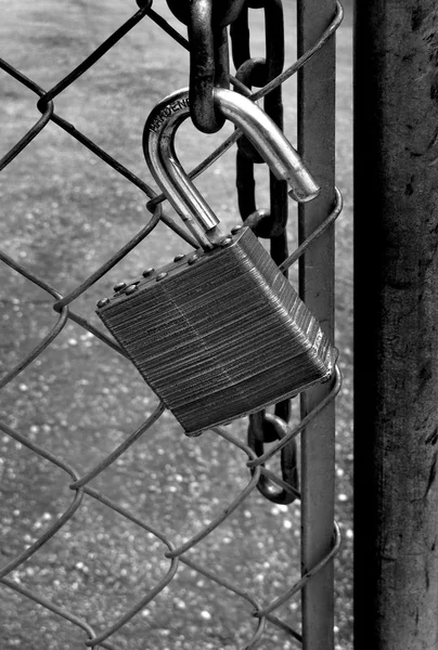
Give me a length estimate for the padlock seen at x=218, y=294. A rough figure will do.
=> 84 mm
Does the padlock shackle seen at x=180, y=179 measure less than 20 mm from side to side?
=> no
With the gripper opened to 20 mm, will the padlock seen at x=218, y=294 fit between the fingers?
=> no
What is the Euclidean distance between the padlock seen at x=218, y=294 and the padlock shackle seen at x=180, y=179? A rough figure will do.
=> 30 mm
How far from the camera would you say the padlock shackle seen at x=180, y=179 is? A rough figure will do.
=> 359 mm
